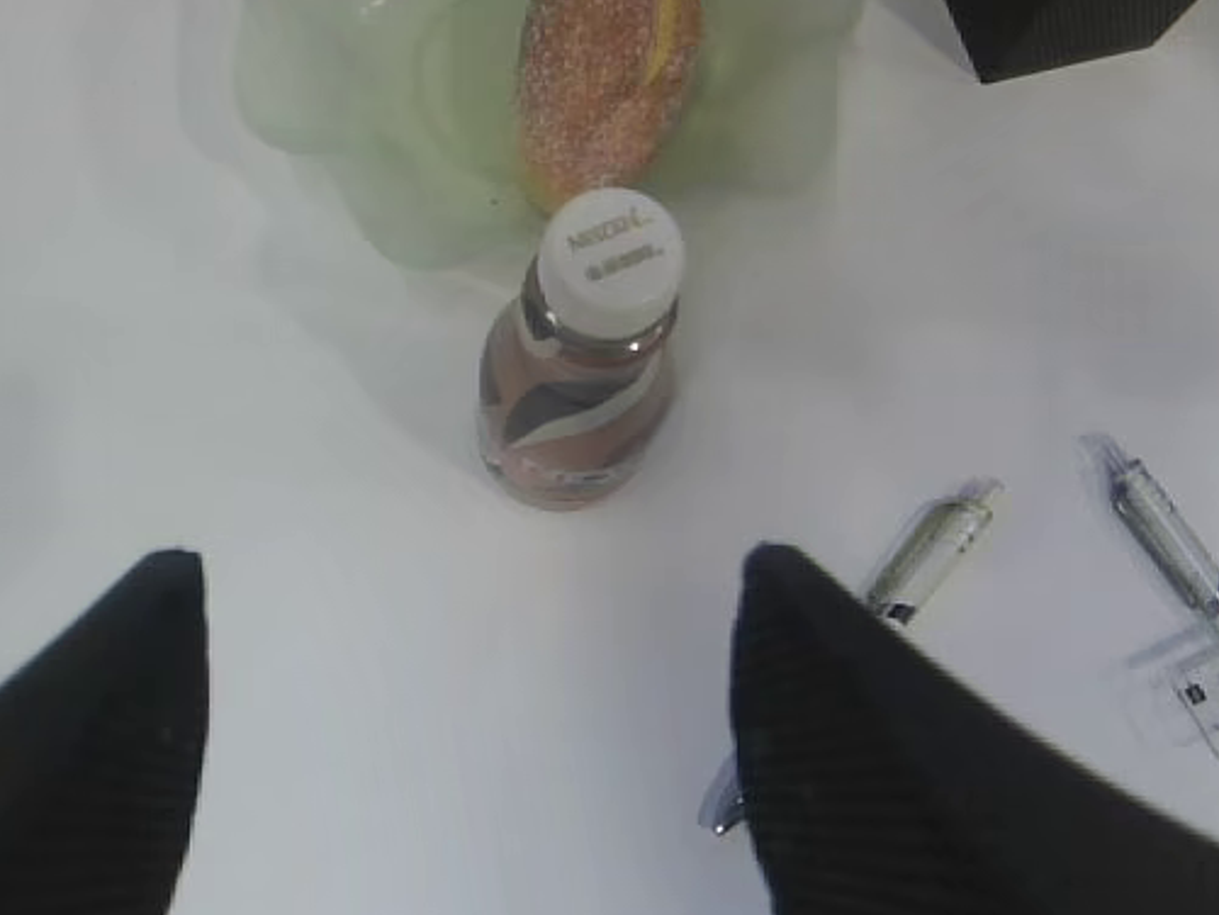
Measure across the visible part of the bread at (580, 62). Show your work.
Actual span ≈ 5.7 cm
Edge pixels: (521, 48), (684, 89)
Span in the image = sqrt((684 - 521)^2 + (89 - 48)^2) = 168 px
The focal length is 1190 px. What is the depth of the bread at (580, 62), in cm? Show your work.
Depth = focal length * actual span / span in the image = 1190 * 5.7 / 168 = 40.4 cm
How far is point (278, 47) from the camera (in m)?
0.418
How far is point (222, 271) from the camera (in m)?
0.436
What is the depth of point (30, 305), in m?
0.431
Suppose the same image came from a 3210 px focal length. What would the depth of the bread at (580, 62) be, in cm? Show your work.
Depth = focal length * actual span / span in the image = 3210 * 5.7 / 168 = 108.9 cm
